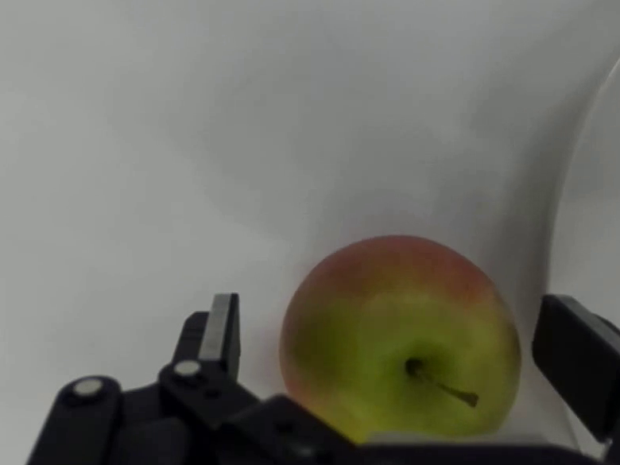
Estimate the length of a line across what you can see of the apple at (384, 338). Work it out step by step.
True span ≈ 6.7 cm
Edge pixels: (279, 340), (518, 336)
Span in pixels = √((518 - 279)² + (340 - 336)²) = 239 px
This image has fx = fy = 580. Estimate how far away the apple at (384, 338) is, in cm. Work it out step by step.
Depth = focal length · true span / span in pixels = 580 · 6.7 / 239 = 16.3 cm
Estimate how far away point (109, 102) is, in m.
0.20
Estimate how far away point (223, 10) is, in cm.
20.2
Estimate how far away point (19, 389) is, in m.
0.21
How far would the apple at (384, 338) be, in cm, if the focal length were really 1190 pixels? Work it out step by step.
Depth = focal length · true span / span in pixels = 1190 · 6.7 / 239 = 33.4 cm
